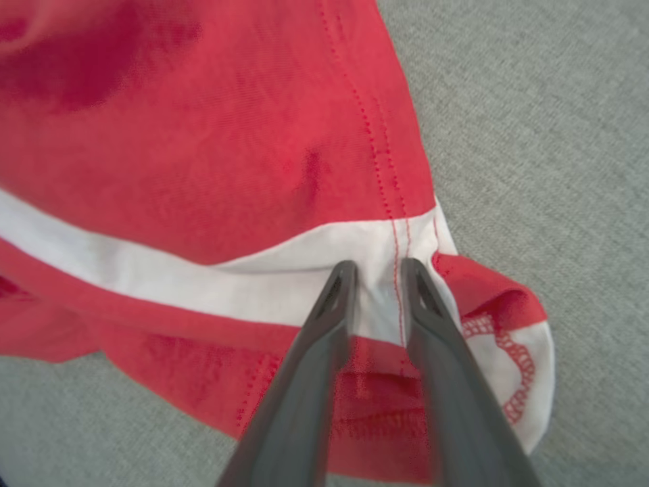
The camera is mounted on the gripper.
Please estimate how far point (462, 234) lies from the garment at (170, 134). Answer in meters. Tell me briefly. -> About 0.101 m apart.
Report the depth difference of the garment at (170, 134) with respect to point (604, 381). Answer in meters. Tell me briefly. -> 0.031 m, approximately.
Determine whether point (314, 210) is positioned at a distance of less than 0.08 m from the camera. True or false? -> false
Determine whether point (462, 234) is located at a distance greater than 0.2 m from the camera. True or false? -> false
Determine whether point (469, 92) is located at a distance greater than 0.23 m from the camera. True or false? -> false
Give me the depth of point (545, 293). Answer in meters. Tell me briefly. -> Roughly 0.092 m from the viewpoint.
distance from point (469, 92) to point (367, 85)? Answer in meters. Tell me briefly. -> Roughly 0.034 m in a straight line.
